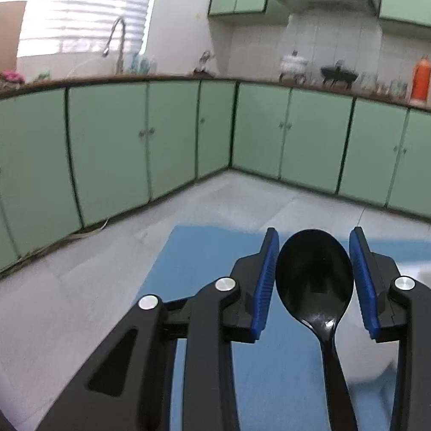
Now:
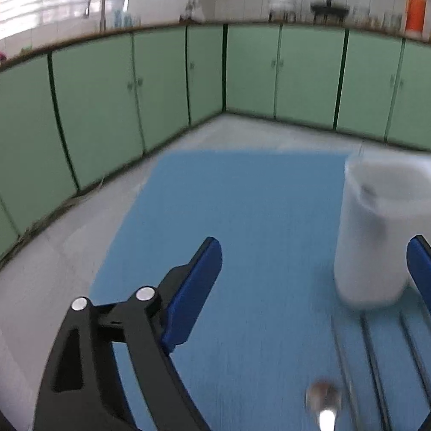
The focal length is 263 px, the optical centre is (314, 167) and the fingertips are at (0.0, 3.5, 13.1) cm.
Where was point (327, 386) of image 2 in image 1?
out of view
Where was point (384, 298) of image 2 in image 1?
[370, 375]
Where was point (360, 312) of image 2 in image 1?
[350, 385]
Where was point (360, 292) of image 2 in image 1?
[350, 369]
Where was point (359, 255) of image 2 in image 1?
[354, 333]
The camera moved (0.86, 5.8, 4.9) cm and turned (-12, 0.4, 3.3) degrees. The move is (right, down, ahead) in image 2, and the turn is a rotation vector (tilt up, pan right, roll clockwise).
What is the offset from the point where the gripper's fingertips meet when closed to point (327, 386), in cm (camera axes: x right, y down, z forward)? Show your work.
Match in image 1: out of view, so can't triangulate
Estimated depth ~ 14.1 cm
Right of the camera ~ 0.9 cm
Down from the camera ~ 16.0 cm
Offset = (right, down, depth) - fingertips = (0.9, 16.0, 14.1) - (0.0, 3.5, 13.1) = (0.9, 12.5, 1.0) cm
Would the fingertips close on that exact spot? no
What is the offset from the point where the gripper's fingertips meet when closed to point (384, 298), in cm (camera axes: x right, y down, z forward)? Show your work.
Match in image 1: (370, 375)
Lens distortion: too large to triangulate
Estimated depth ~ 21.3 cm
Right of the camera ~ 6.4 cm
Down from the camera ~ 12.0 cm
Offset = (right, down, depth) - fingertips = (6.4, 12.0, 21.3) - (0.0, 3.5, 13.1) = (6.4, 8.5, 8.2) cm
Would the fingertips close on that exact spot? no
